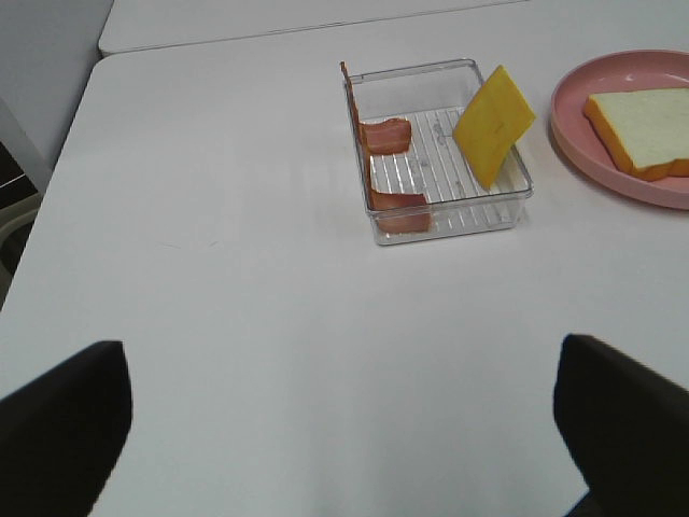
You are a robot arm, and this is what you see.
The spot at pixel (318, 405) has a depth from the camera of 36.9 centimeters.
The range from the camera to the spot at pixel (531, 58) is 61.0 centimeters.
The photo places the spot at pixel (224, 318) at a depth of 42.2 centimeters.
